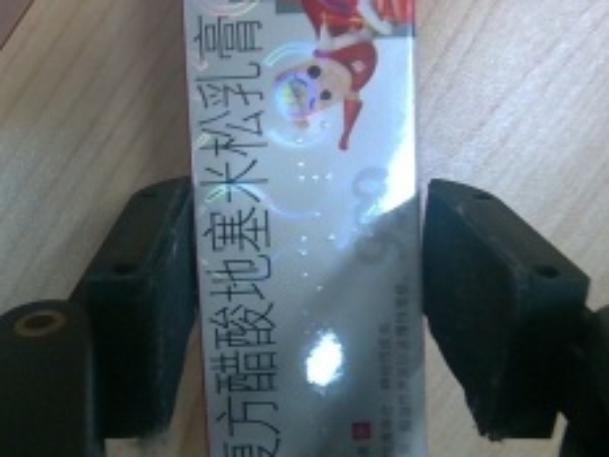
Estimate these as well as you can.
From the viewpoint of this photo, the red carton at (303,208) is 0.099 m away.
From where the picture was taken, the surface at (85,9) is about 0.113 m away.
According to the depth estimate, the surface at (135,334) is 0.071 m from the camera.
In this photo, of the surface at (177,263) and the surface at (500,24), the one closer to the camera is the surface at (177,263).
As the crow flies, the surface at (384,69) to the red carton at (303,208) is 0.027 m.
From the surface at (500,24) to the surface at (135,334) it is 0.099 m.
